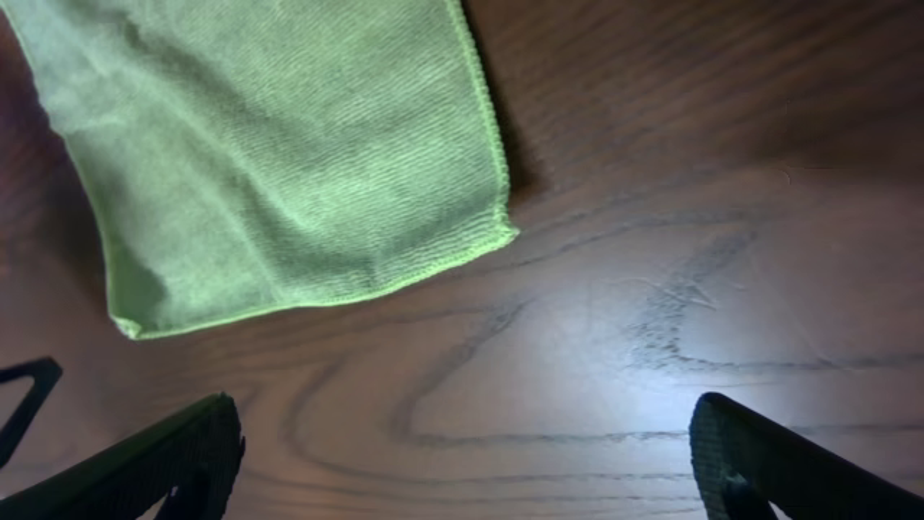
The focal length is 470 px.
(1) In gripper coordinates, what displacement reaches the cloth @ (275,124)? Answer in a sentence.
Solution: It's 84 mm left, 38 mm up and 146 mm forward in the gripper's frame.
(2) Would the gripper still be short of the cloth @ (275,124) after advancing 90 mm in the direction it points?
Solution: yep
